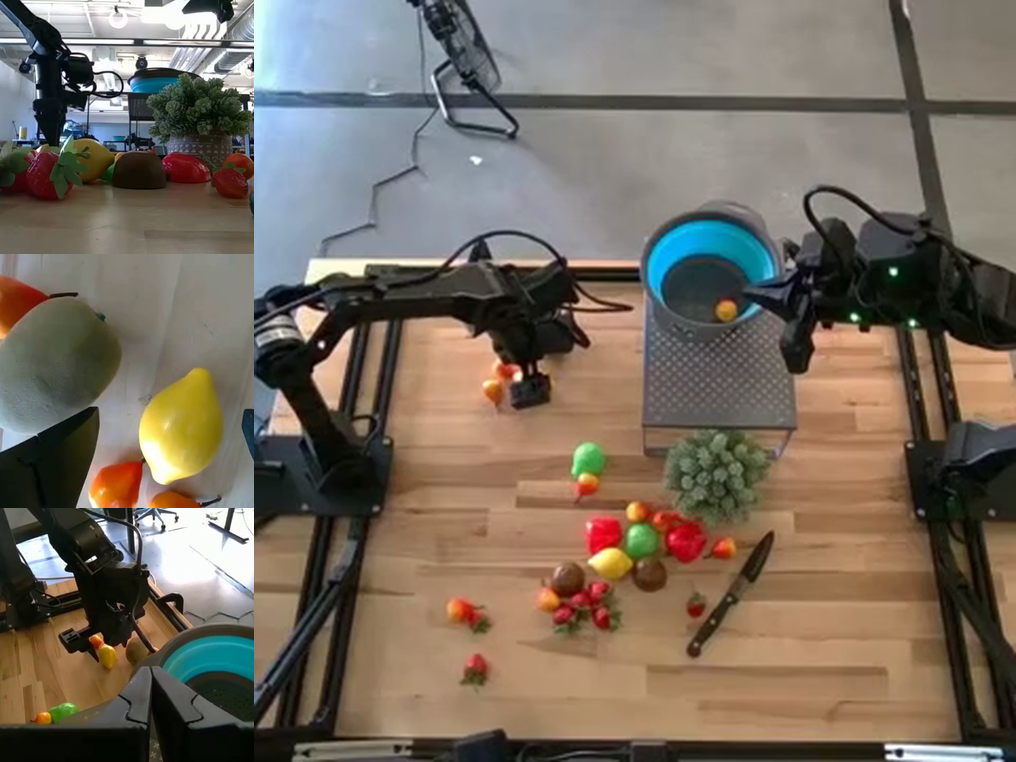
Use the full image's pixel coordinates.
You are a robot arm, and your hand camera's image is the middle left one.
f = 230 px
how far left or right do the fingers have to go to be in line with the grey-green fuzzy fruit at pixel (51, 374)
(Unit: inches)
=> left by 2.0in
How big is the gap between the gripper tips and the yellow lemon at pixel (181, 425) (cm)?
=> around 0.5cm
